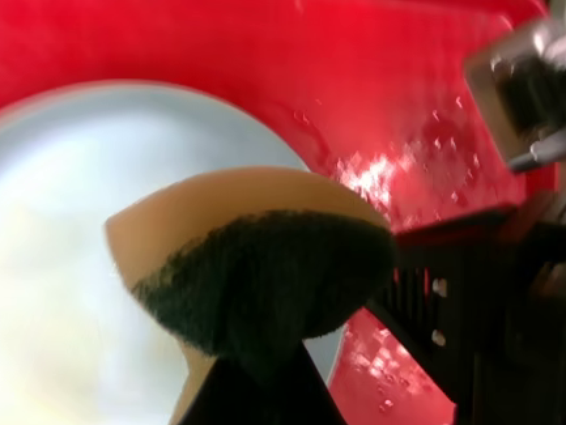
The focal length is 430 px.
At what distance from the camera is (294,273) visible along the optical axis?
0.08 metres

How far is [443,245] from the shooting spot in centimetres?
14.4

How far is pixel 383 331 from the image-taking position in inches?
9.75

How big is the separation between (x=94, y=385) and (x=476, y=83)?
0.18m

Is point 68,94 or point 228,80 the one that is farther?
point 228,80

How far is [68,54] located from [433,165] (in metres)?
0.20

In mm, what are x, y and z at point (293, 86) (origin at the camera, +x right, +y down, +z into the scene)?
(5, -61, 206)

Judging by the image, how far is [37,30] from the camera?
6.03 inches

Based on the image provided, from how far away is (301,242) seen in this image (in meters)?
0.09

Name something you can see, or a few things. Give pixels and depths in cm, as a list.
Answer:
- plate (18, 275): 15.7 cm

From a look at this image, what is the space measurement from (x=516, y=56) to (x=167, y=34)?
0.13m

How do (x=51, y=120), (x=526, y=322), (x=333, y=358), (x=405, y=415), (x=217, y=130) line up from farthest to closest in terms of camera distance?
1. (x=405, y=415)
2. (x=333, y=358)
3. (x=217, y=130)
4. (x=51, y=120)
5. (x=526, y=322)

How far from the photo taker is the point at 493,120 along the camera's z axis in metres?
0.12

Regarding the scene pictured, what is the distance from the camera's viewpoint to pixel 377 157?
0.767 feet

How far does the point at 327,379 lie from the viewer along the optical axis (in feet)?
0.75

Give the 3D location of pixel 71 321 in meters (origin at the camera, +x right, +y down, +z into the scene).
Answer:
(-0.086, 0.044, 0.168)

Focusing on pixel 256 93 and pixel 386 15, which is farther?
pixel 386 15
